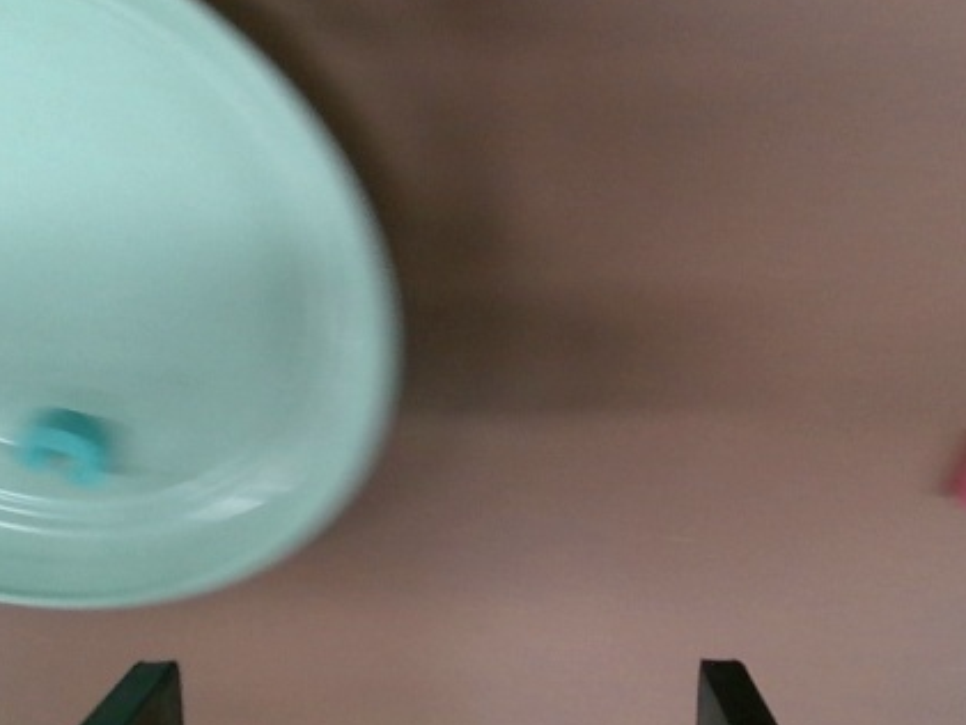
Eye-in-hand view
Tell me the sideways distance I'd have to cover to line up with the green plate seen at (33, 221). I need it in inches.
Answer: Maybe 4.2 inches to the left.
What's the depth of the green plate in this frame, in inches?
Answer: It's 8.8 inches away.
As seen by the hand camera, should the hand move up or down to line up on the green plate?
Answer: Up.
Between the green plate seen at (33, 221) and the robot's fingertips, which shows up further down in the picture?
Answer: The robot's fingertips are further down in the picture.
